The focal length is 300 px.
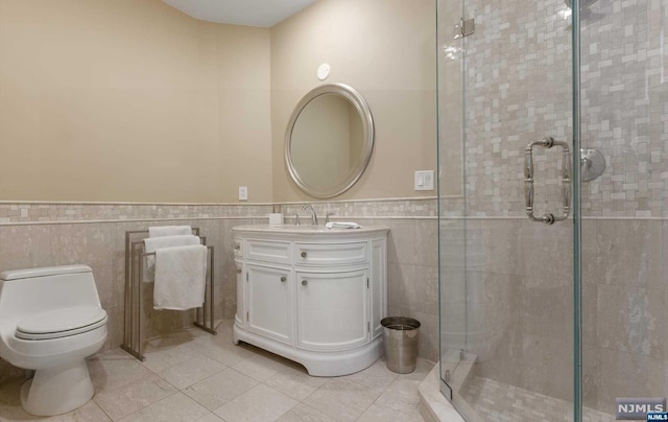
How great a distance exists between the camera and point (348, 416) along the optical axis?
4.47 feet

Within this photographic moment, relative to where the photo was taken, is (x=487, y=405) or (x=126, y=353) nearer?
(x=487, y=405)

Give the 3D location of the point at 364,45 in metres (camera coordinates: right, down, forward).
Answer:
(0.22, -1.17, 2.14)

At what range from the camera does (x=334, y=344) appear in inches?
66.3

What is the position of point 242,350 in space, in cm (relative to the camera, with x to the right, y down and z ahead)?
(-61, 93, 201)

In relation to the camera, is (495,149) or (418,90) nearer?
(495,149)

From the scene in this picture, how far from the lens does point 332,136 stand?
2320mm

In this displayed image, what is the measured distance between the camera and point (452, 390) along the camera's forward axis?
1374mm

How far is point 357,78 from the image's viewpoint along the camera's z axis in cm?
217

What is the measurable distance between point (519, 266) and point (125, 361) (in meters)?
2.31

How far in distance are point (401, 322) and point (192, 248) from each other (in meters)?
1.46

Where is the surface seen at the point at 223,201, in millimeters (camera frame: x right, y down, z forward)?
(-956, -86, 2623)

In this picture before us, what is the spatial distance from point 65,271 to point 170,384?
0.87 meters

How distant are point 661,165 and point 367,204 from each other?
4.61 ft

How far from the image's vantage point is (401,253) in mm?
1969

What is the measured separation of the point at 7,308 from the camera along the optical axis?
1.49 meters

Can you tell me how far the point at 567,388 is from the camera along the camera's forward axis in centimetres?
124

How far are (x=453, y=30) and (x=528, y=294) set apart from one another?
1423 millimetres

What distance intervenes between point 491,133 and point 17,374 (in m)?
2.84

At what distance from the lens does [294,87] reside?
2.53m
